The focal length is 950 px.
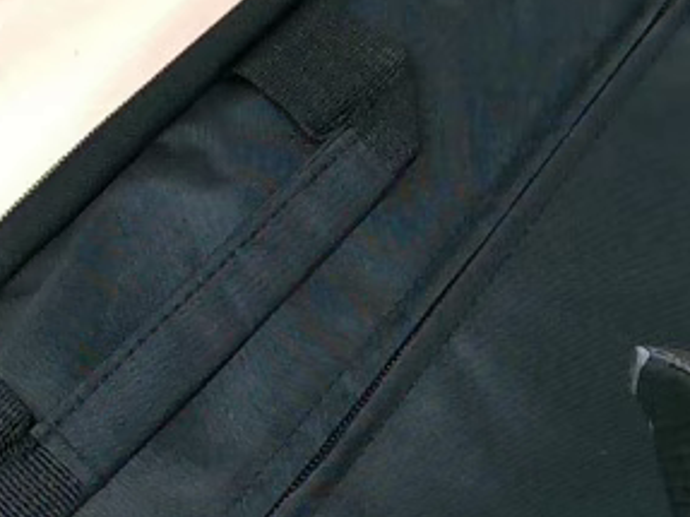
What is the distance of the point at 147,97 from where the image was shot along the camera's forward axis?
23.5 centimetres

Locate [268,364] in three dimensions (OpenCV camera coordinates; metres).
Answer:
(-0.019, 0.025, 0.224)

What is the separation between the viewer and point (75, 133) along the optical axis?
25.3 cm

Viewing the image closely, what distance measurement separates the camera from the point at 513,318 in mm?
248

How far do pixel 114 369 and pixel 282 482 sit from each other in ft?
0.152

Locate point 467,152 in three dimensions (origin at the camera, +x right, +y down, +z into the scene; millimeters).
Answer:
(32, -28, 259)

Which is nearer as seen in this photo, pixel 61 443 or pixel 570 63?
pixel 61 443

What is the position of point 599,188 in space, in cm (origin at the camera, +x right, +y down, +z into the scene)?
(6.9, -1.9, 26.9)

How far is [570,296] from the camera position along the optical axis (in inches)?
10.03

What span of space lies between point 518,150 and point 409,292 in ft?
0.174

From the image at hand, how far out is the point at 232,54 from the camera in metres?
0.247

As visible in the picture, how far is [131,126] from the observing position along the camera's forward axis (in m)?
0.230

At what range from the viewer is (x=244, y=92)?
0.806 feet

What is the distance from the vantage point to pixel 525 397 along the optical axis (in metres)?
0.241

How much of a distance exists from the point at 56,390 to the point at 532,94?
6.03 inches

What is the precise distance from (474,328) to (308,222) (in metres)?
0.050

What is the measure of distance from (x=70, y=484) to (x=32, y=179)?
0.087 meters

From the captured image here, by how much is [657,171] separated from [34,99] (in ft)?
0.576

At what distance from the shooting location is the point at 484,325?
0.245 metres
